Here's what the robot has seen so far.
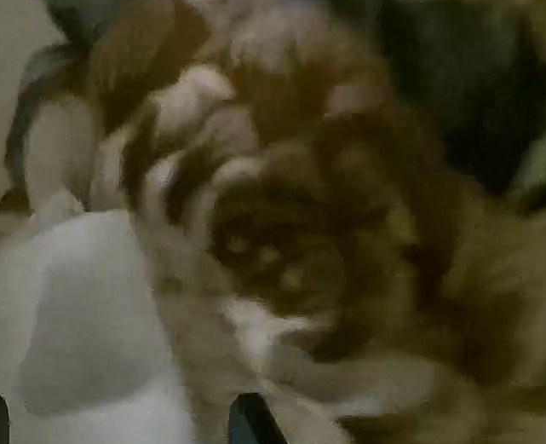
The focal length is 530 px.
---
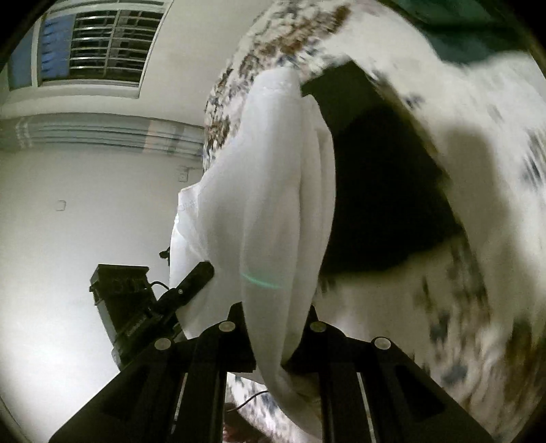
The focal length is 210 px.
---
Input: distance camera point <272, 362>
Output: Approx. 0.067 m
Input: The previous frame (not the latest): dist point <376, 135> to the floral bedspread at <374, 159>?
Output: Approx. 0.006 m
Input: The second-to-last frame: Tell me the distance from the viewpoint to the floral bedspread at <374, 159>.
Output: Approx. 0.132 m
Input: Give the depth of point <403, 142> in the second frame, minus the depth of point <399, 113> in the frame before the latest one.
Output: 0.030 m
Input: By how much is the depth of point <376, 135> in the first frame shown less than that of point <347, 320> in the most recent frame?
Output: 0.075 m
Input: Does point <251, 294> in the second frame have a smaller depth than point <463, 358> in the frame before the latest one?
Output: Yes
